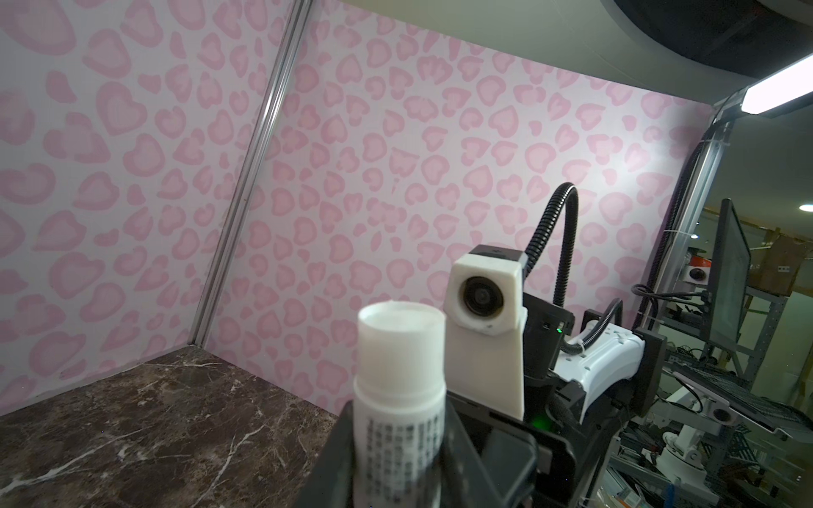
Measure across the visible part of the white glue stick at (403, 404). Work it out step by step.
True span: about 2.3 cm
Edge pixels: (353, 404), (444, 404)
Span in pixels = 444 - 353 = 91 px
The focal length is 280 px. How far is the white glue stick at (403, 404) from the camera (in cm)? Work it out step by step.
Depth = focal length * true span / span in pixels = 280 * 2.3 / 91 = 7.1 cm
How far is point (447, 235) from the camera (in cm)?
73.0
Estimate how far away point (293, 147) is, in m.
0.77
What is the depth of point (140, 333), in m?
0.62
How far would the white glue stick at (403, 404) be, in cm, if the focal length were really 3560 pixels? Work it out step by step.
Depth = focal length * true span / span in pixels = 3560 * 2.3 / 91 = 90.0 cm
